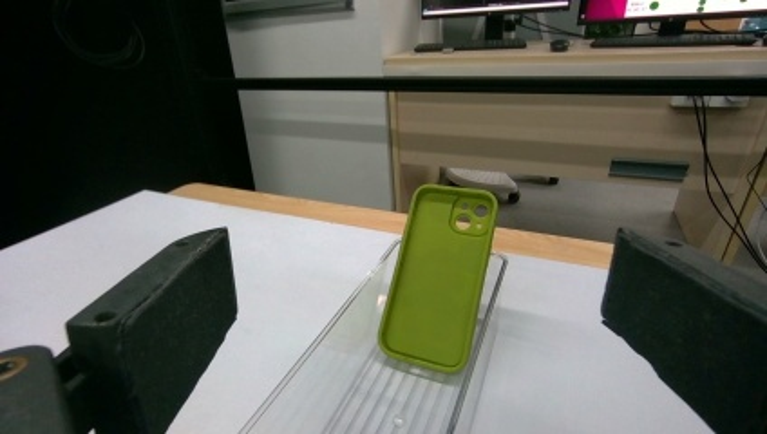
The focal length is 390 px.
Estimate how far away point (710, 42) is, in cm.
120.1
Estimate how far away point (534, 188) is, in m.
2.115
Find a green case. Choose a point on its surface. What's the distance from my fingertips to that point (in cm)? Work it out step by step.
Where the fingertips would meet: pixel (413, 239), depth ≈ 11.2 cm
Green case: pixel (435, 293), depth ≈ 32.8 cm
Ahead = object depth − fingertip depth = 32.8 − 11.2 = 21.6 cm
Right of the fingertips ≈ 3.5 cm
Down from the fingertips ≈ 5.8 cm
Total distance = √(ahead² + right² + down²) = √(21.6² + 3.5² + 5.8²) = 22.6 cm
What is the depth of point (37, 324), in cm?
39.4
